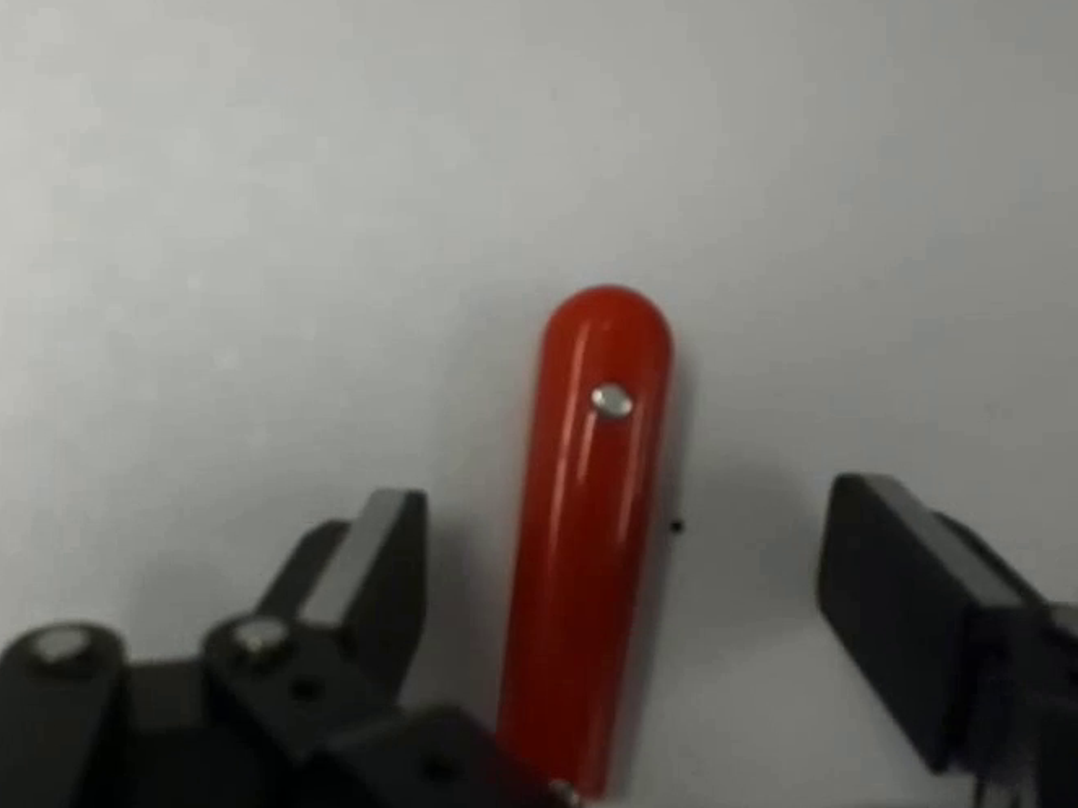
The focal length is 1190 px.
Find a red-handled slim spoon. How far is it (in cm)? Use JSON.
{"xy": [589, 522], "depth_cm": 15.4}
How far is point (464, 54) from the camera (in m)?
0.175
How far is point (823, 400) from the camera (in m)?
0.172
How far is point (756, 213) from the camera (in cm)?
17.5
